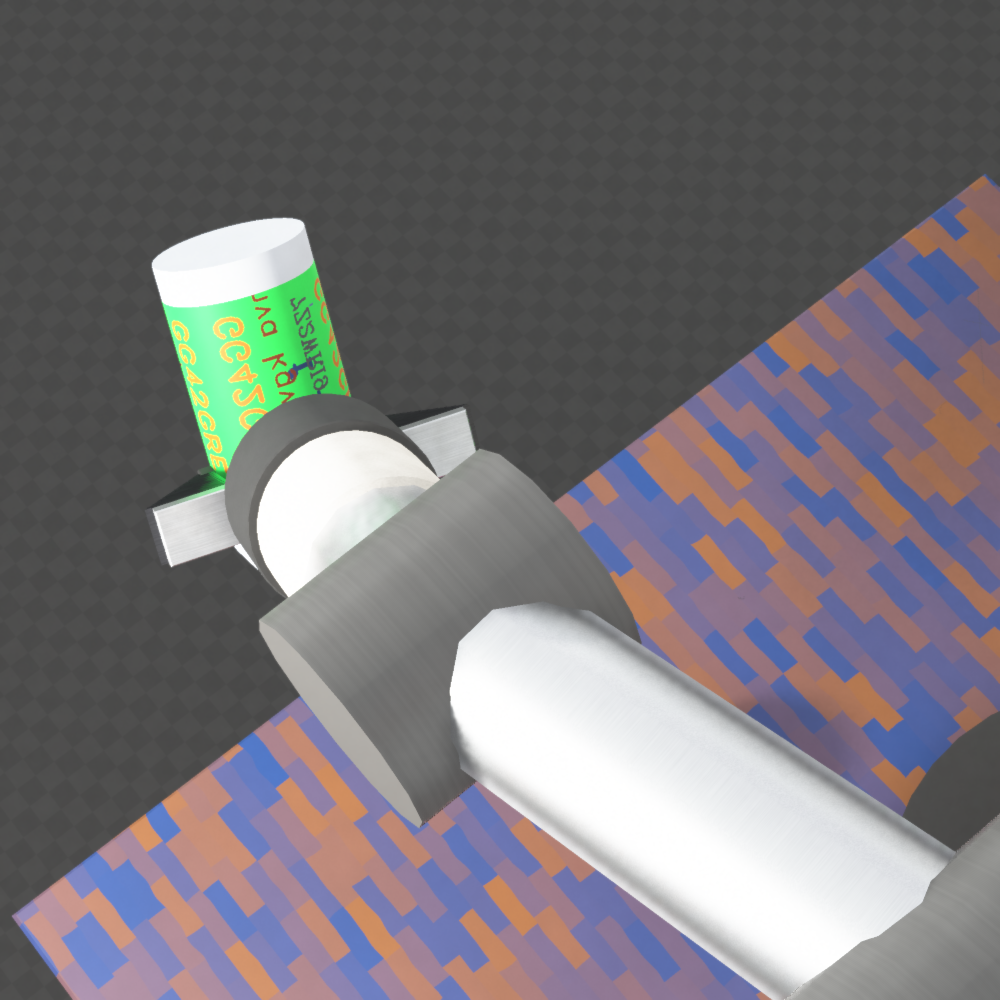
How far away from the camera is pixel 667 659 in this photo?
4.397 feet

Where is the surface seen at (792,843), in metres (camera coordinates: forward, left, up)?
(0.717, -0.083, -0.098)

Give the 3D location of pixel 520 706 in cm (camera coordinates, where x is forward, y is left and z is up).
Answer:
(77.3, -0.6, -6.3)

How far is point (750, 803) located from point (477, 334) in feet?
4.653

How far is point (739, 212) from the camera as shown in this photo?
215.6 cm

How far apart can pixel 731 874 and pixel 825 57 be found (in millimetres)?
1587

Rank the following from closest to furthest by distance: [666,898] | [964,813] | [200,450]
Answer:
[666,898] → [964,813] → [200,450]

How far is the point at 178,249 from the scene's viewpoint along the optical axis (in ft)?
3.419

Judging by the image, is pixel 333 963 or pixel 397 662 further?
pixel 333 963

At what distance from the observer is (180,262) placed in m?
1.020

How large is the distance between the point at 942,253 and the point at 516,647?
2.346 ft

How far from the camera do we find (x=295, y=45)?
225.7cm

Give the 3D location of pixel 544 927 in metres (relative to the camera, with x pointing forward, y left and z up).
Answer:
(1.285, -0.023, -0.218)

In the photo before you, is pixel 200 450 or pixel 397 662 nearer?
pixel 397 662

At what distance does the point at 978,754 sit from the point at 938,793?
0.098 feet

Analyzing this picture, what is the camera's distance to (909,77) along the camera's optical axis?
2199mm

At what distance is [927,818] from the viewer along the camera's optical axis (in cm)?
127.7

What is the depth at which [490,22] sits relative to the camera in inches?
88.69

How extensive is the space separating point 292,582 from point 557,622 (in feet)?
0.464

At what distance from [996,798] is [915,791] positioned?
1.70 inches

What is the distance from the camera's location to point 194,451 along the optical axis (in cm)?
209.8

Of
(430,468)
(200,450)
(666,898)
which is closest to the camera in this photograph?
(666,898)

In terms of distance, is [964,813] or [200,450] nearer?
[964,813]
